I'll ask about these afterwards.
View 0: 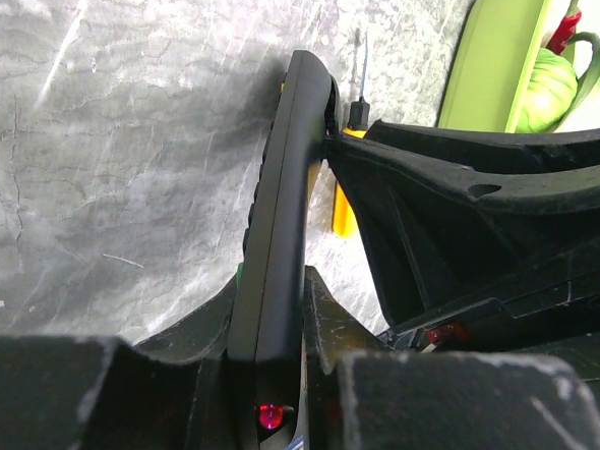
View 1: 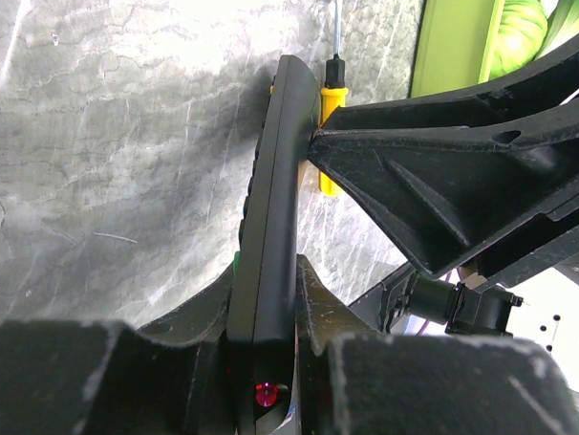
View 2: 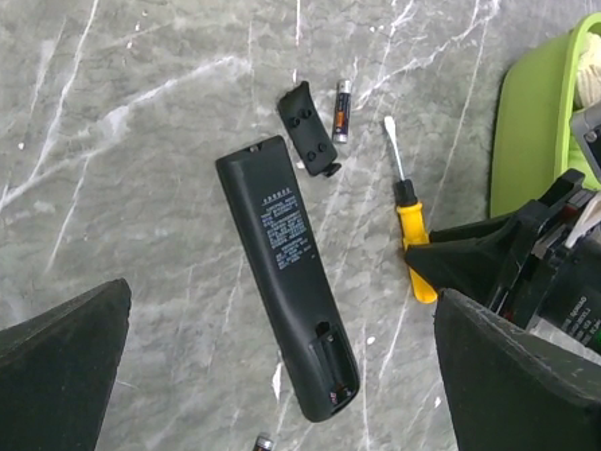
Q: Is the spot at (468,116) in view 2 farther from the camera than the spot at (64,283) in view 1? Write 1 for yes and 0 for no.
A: 1
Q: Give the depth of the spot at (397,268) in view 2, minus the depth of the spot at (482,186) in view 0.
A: 29.8 cm.
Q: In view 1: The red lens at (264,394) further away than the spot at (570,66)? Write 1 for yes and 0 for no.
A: 0
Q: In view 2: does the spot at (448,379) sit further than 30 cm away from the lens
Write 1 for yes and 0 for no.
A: 0
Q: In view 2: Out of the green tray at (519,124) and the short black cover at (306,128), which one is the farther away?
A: The green tray.
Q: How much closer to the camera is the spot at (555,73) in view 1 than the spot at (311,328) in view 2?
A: 17.9 cm.
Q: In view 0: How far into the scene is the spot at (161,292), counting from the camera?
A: Approximately 19.2 cm.
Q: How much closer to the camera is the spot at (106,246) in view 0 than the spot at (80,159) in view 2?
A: 9.3 cm.
